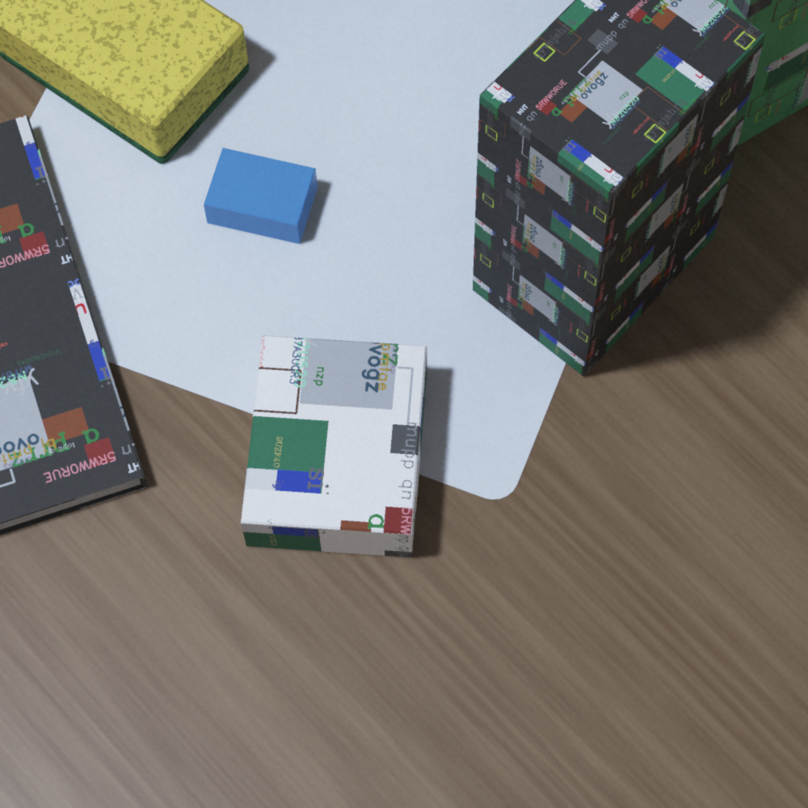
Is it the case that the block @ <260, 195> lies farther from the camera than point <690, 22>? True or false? true
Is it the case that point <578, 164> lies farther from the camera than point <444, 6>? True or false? false
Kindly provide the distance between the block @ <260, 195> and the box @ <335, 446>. It comes to 13.3 cm.
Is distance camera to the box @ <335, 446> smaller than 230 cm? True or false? true
